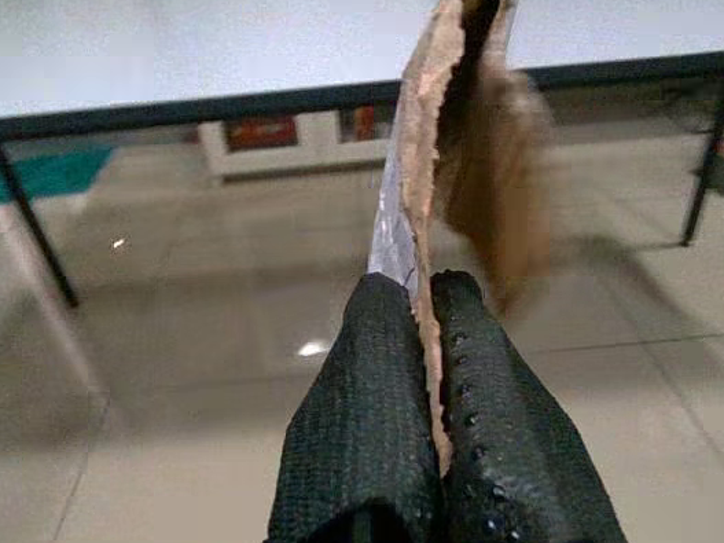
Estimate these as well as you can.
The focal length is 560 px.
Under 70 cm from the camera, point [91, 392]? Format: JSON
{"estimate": false}
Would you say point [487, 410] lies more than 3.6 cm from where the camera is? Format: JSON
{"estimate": true}
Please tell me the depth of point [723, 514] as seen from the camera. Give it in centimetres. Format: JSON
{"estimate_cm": 81.6}
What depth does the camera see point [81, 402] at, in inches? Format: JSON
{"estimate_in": 43.4}
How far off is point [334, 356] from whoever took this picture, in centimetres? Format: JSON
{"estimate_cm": 7.1}
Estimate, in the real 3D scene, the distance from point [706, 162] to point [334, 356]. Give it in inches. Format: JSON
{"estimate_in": 53.0}
